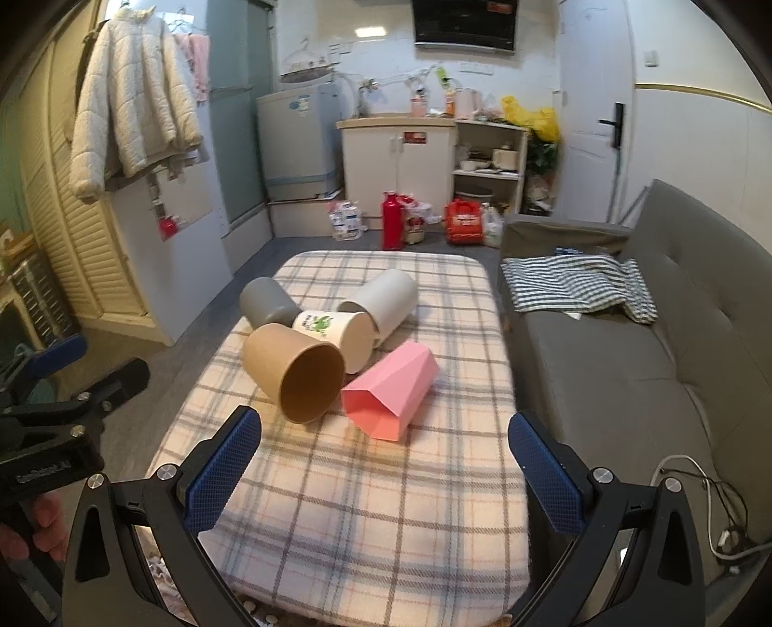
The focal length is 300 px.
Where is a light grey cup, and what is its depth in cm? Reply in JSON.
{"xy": [387, 301], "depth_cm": 37.0}
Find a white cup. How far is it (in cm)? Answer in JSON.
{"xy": [337, 336], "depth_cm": 30.7}
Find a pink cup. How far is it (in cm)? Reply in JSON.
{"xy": [391, 398], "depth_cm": 24.8}
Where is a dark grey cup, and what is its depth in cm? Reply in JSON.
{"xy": [268, 301], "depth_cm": 35.7}
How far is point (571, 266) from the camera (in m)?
0.848
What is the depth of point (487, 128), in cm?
164.4
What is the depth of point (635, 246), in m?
0.784
